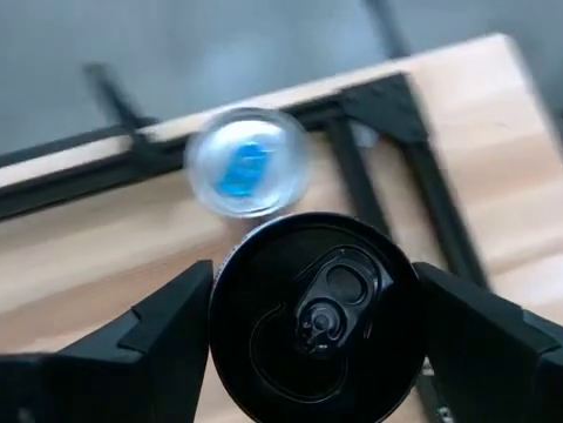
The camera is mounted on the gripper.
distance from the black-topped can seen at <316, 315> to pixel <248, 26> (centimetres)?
Somewhere around 137.6 centimetres.
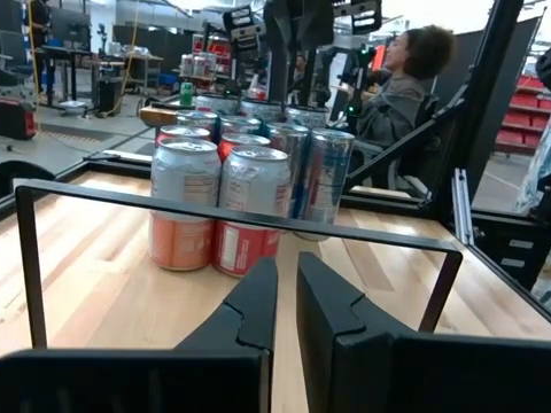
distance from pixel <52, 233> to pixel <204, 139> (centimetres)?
Somewhere around 26.7 centimetres.
